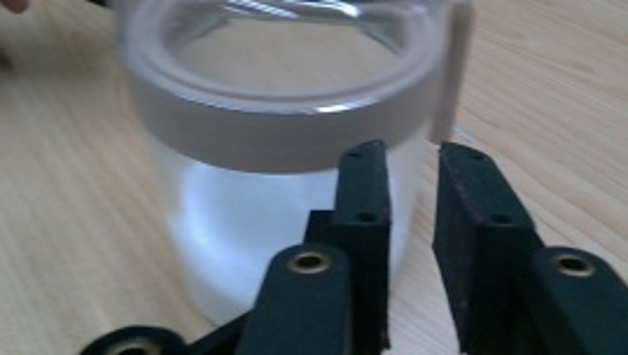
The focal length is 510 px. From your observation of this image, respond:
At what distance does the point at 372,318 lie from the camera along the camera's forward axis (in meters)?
0.079

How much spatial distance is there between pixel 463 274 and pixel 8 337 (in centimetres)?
14.8

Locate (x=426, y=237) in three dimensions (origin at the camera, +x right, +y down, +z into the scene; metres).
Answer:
(0.044, 0.023, 0.194)

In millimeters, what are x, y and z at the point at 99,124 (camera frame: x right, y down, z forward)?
(-97, -24, 242)

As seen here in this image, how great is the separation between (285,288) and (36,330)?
133 millimetres

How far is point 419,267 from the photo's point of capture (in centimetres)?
18.4

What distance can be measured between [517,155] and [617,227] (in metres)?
0.054

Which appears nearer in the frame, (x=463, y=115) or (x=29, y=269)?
(x=29, y=269)

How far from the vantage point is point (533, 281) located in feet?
0.227

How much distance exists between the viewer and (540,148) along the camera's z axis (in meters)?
0.234

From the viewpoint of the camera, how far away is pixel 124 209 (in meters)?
0.204

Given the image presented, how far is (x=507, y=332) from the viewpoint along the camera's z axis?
0.078 m

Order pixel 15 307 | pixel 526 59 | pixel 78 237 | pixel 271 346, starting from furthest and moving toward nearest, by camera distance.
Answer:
1. pixel 526 59
2. pixel 78 237
3. pixel 15 307
4. pixel 271 346

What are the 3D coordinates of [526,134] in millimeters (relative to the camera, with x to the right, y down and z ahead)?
(105, -21, 241)

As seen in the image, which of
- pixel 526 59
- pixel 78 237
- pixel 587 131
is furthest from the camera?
pixel 526 59

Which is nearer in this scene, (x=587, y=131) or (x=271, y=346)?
(x=271, y=346)

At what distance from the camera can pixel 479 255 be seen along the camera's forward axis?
0.248 feet

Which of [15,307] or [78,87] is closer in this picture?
[15,307]

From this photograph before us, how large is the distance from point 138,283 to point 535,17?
30.1 centimetres

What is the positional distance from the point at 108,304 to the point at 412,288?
3.98 inches

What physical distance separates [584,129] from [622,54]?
0.096 metres

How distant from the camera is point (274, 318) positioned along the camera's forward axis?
0.204 ft

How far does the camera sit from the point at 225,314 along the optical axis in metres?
0.164
